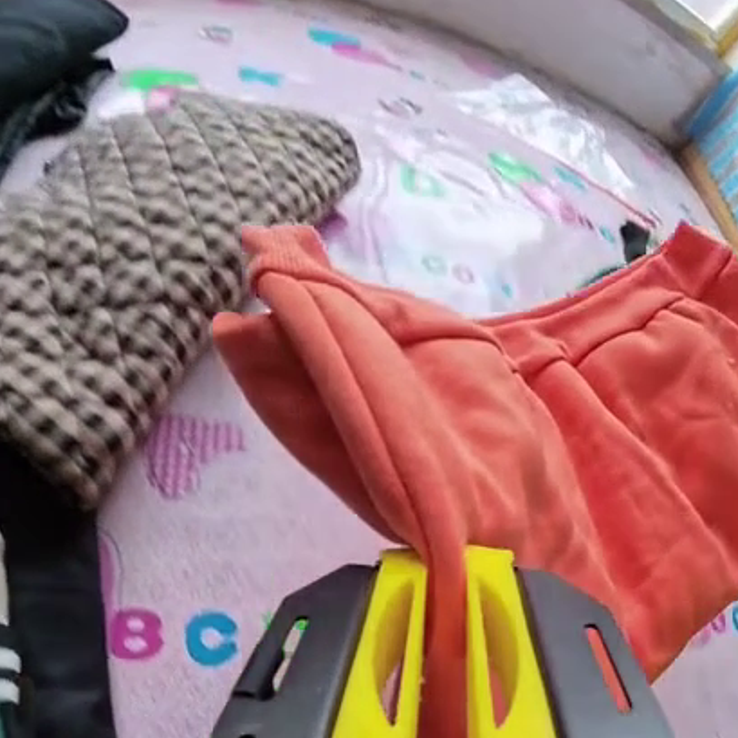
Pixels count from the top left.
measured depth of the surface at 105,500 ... 39.2 cm
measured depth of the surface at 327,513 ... 43.5 cm
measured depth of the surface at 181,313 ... 43.3 cm
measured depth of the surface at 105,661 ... 30.3 cm
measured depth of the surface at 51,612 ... 29.7 cm
